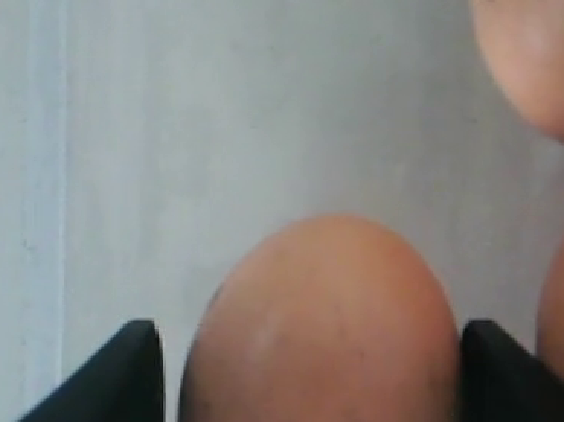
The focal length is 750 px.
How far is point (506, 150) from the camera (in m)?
0.133
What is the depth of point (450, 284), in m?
0.137
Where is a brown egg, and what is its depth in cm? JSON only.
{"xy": [316, 409], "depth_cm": 9.4}
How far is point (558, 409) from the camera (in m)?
0.091
